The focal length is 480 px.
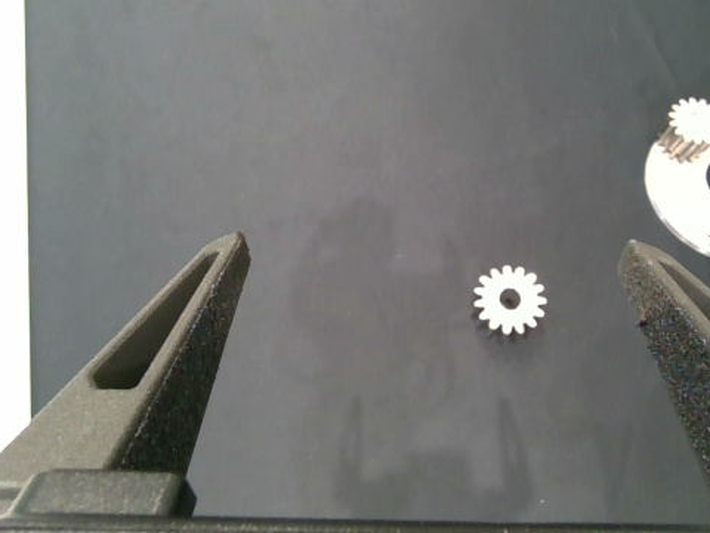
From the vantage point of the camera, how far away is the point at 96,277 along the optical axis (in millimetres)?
416

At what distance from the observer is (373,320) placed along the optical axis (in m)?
0.376

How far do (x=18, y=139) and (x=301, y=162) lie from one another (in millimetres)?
273

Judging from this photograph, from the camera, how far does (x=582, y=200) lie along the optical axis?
1.262ft

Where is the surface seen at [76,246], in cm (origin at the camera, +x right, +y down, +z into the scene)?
(-23.7, -1.7, 42.9)

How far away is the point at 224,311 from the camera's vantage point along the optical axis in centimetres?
11.2

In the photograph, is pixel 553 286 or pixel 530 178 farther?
pixel 530 178

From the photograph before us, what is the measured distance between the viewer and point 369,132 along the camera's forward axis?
1.419 ft

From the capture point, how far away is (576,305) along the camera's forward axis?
0.357 m

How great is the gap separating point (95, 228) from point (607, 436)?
443 millimetres

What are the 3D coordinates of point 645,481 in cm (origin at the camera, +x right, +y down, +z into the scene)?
(20.0, 14.8, 31.2)

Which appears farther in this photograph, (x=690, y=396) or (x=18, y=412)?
(x=18, y=412)

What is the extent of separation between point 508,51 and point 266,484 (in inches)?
16.81

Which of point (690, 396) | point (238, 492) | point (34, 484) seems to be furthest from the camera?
point (238, 492)

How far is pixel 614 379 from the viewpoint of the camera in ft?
1.102

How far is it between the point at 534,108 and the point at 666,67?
0.431ft

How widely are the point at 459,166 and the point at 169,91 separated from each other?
287mm

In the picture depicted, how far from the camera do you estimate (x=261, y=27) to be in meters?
0.489

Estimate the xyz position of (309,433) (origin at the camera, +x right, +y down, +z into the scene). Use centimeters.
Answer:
(-3.2, 12.2, 35.4)

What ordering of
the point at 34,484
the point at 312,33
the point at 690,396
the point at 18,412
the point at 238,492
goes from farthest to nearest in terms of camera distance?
the point at 312,33 > the point at 18,412 > the point at 238,492 > the point at 690,396 > the point at 34,484

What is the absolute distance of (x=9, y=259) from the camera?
0.432 meters
